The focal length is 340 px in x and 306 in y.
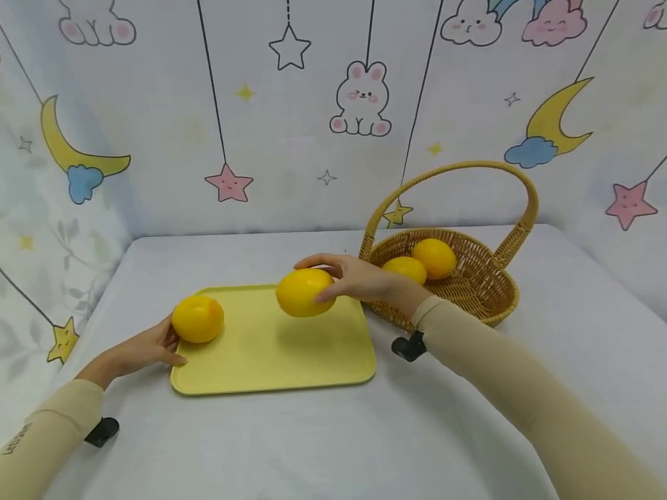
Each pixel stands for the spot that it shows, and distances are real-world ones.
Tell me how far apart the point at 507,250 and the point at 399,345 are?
0.924 ft

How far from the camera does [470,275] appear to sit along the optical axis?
0.686 metres

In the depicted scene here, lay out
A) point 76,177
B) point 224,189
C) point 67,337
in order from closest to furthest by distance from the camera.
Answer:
point 67,337, point 76,177, point 224,189

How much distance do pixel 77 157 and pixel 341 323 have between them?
0.578 metres

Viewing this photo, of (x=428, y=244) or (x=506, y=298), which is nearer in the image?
(x=506, y=298)

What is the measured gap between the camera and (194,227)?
75.7 cm

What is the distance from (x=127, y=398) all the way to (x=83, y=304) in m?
0.227

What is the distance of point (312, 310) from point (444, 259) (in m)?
0.305

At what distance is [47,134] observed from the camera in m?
0.512

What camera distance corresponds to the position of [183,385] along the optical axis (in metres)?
0.475

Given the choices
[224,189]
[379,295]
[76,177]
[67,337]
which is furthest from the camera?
[224,189]

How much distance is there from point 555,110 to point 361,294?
582mm

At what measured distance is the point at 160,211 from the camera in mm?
712

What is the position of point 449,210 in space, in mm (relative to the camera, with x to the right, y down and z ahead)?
(280, -106, 855)

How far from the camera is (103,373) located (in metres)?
0.397

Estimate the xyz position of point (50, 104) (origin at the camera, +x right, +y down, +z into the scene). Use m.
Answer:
(-0.463, -0.264, 0.517)

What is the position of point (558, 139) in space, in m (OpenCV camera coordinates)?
(0.463, -0.255, 0.744)

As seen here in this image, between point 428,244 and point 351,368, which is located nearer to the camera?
point 351,368

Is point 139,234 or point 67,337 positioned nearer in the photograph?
point 67,337

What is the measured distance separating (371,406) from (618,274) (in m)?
0.605

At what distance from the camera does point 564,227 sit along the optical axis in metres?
0.847

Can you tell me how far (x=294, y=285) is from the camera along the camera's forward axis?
47.0cm

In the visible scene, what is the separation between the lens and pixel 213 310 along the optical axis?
1.656 ft
